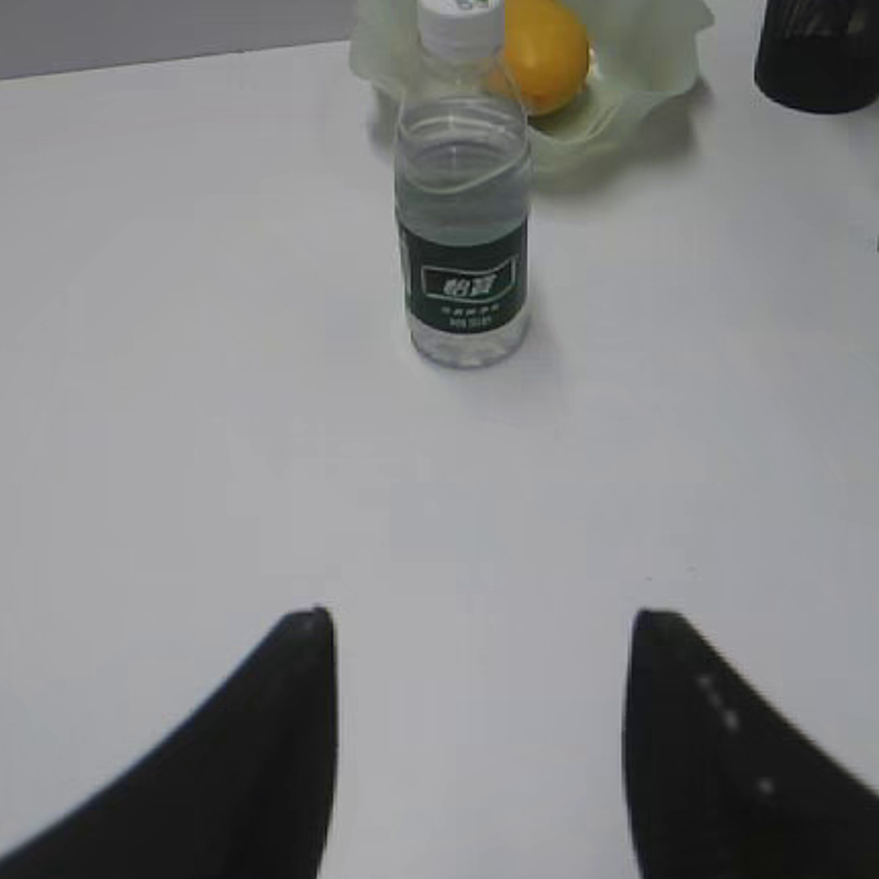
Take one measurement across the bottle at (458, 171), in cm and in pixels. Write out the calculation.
Actual size ≈ 5.6 cm
Opposite edges: (395, 171), (530, 171)
Size in the image = 530 − 395 = 135 px
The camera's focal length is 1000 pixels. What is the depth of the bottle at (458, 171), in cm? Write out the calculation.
Distance from the camera = focal length × actual size / size in the image = 1000 × 5.6 / 135 = 41.5 cm
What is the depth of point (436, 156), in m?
0.40
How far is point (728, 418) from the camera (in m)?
0.45
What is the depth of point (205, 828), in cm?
7.4
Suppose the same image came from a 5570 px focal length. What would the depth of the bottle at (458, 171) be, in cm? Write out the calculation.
Distance from the camera = focal length × actual size / size in the image = 5570 × 5.6 / 135 = 231.1 cm
